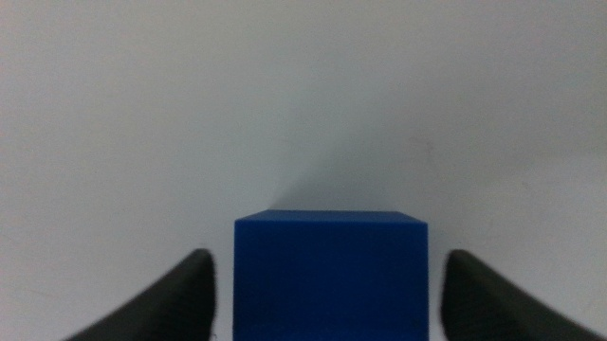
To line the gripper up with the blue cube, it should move 0.2 centimetres to the right and 1.1 centimetres up.
